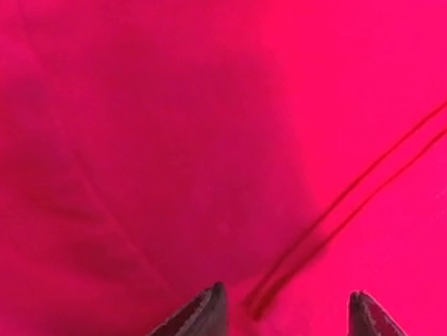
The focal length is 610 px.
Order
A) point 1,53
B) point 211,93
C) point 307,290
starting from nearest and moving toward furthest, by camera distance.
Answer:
1. point 1,53
2. point 211,93
3. point 307,290

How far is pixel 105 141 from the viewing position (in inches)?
5.25

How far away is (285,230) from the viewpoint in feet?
0.52

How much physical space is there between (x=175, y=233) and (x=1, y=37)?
0.06 m

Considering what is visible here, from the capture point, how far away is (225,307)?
0.470 ft

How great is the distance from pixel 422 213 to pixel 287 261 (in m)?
0.04

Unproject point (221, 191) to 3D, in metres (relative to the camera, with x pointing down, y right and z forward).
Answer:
(0.006, 0.000, 0.149)

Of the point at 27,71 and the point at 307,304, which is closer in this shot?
the point at 27,71

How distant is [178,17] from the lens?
13.2cm

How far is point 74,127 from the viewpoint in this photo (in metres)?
0.13

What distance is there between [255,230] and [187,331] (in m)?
0.05

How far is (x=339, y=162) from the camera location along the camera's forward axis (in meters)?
0.16

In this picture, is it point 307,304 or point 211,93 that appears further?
point 307,304

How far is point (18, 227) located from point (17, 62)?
0.03 metres

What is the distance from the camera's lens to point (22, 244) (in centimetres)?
12.8

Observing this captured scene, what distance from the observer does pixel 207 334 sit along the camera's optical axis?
12.0cm

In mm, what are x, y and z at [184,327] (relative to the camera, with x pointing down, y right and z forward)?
(30, -7, 114)
